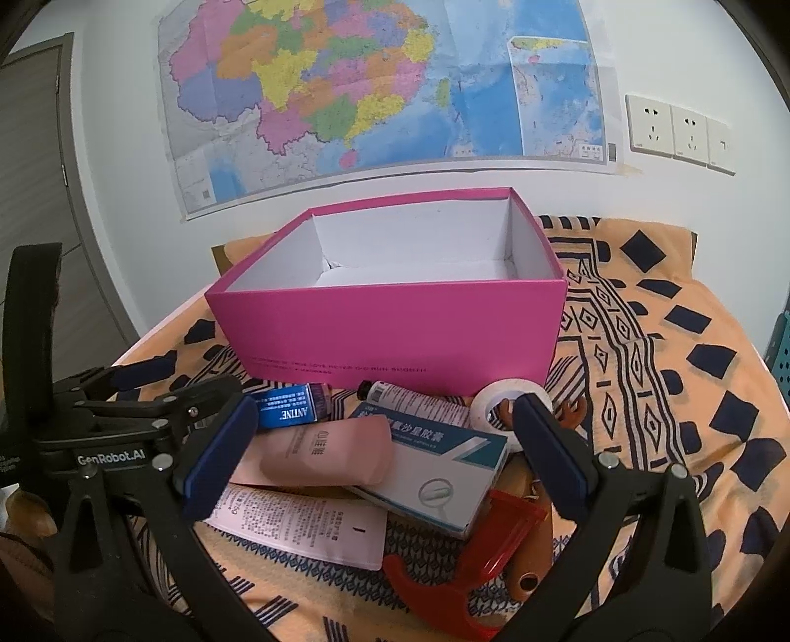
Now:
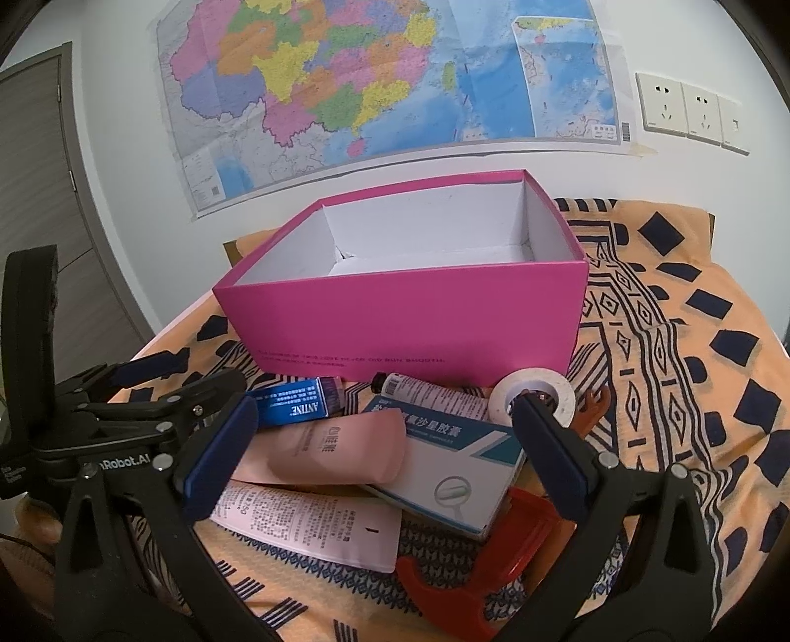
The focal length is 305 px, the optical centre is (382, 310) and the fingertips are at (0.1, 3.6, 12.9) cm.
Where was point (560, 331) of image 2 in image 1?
[539, 344]
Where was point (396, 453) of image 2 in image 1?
[383, 456]
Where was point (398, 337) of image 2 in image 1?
[384, 346]
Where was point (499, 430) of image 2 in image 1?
[480, 436]
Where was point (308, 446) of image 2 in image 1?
[298, 449]
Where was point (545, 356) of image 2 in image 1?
[524, 368]
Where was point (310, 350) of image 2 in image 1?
[299, 357]
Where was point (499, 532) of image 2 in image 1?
[480, 531]
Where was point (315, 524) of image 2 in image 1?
[304, 524]
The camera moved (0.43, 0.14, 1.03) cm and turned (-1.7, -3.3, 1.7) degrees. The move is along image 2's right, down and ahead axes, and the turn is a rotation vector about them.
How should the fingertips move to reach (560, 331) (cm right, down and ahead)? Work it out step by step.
In image 1: (539, 344)
Lens distortion: too large to triangulate
Depth by eye ≈ 17.1 cm
Right of the camera ≈ 11.4 cm
Down from the camera ≈ 1.4 cm
From the fingertips = (right, down, depth) − fingertips = (11.4, 1.4, 17.1) − (0.1, 3.6, 12.9) = (11.3, -2.2, 4.2) cm
Would closing now pinch that exact spot? no
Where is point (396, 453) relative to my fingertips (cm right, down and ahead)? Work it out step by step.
In image 1: (383, 456)
Lens distortion: small
Without the rotation = (383, 456) rotated by (1.7, 3.3, -1.7) degrees = (405, 445)
Parallax in x = 405 − 396 = 9 px, too small to triangulate
Depth by eye ≈ 15.6 cm
Right of the camera ≈ 0.7 cm
Down from the camera ≈ 8.0 cm
From the fingertips = (right, down, depth) − fingertips = (0.7, 8.0, 15.6) − (0.1, 3.6, 12.9) = (0.6, 4.4, 2.7) cm
Would closing now pinch that exact spot? no
